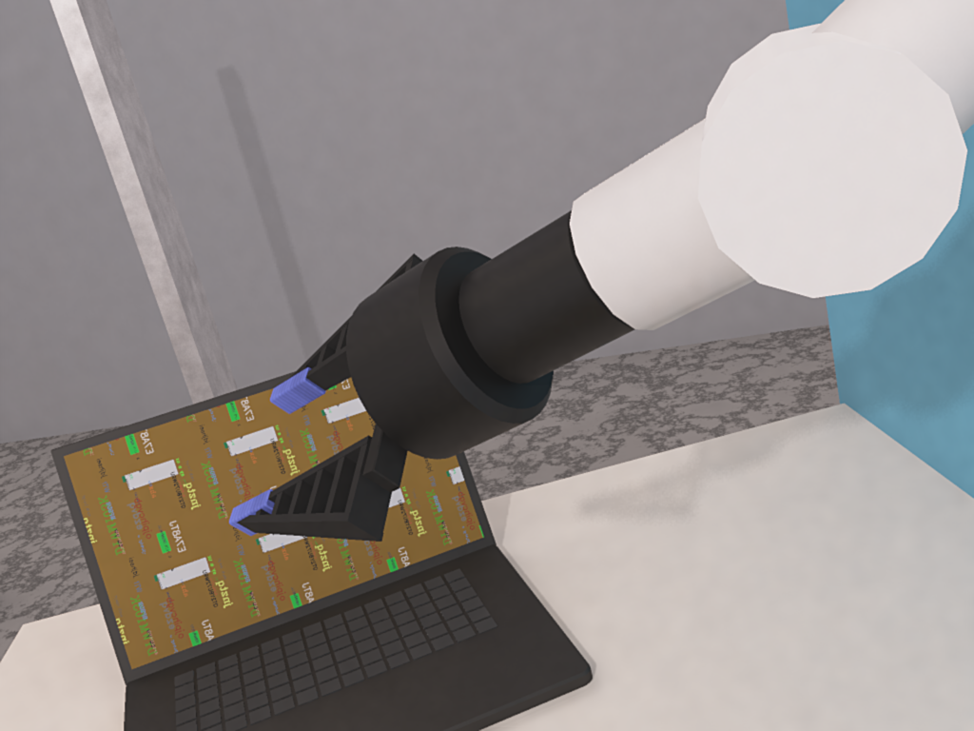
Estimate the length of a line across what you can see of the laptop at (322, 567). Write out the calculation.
Actual span ≈ 34.9 cm
Endpoints: (107, 624), (488, 524)
Span in the image = √((488 − 107)² + (624 − 524)²) = 394 px
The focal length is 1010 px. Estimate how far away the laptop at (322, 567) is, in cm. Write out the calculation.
Distance = focal length × actual span ÷ span in the image = 1010 × 34.9 ÷ 394 = 89.5 cm
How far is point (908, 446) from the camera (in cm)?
95.9
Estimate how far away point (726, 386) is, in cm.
307.3
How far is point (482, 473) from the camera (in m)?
2.902
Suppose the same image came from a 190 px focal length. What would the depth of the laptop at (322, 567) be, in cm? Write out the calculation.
Distance = focal length × actual span ÷ span in the image = 190 × 34.9 ÷ 394 = 16.8 cm
